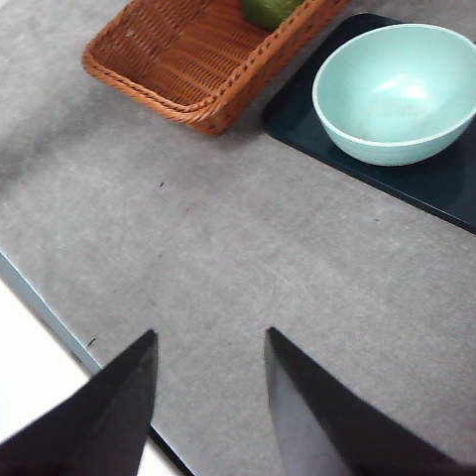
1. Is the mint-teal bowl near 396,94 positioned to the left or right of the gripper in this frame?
right
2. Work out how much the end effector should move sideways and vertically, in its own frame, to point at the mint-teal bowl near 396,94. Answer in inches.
6.2 to the right / 1.8 up
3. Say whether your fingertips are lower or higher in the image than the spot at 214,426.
higher
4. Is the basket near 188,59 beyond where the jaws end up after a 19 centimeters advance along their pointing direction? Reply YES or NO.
YES
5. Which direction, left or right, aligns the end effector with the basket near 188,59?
left
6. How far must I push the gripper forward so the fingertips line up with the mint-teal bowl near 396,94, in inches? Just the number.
11.5
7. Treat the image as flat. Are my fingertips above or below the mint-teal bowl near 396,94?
below
